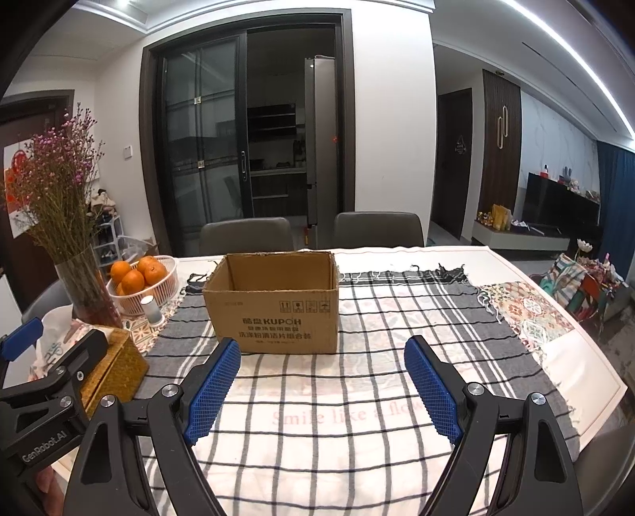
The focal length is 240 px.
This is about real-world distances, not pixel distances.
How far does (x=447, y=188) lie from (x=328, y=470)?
12.429 ft

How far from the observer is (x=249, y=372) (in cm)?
41.1

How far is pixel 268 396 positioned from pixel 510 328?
57.2cm

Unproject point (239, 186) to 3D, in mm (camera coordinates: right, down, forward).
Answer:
(-593, -628, 1618)

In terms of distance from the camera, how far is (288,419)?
330 mm

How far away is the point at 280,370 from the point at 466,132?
341.4 cm

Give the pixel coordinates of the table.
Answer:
[587, 357]

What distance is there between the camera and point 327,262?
0.511m

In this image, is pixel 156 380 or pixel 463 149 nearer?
pixel 156 380

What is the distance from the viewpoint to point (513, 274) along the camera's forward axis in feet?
2.274

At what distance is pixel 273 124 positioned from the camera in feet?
10.207

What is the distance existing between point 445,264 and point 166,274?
2.894 feet

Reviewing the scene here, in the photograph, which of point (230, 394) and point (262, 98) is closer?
point (230, 394)

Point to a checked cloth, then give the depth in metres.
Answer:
(377, 397), 0.361 metres

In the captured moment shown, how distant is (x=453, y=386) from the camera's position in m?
0.074

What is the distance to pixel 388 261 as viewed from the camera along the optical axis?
793 millimetres

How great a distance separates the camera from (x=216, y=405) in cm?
8.4

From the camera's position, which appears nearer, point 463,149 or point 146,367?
point 146,367

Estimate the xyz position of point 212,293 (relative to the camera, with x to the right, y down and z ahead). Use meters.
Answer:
(-0.181, 0.033, 0.378)
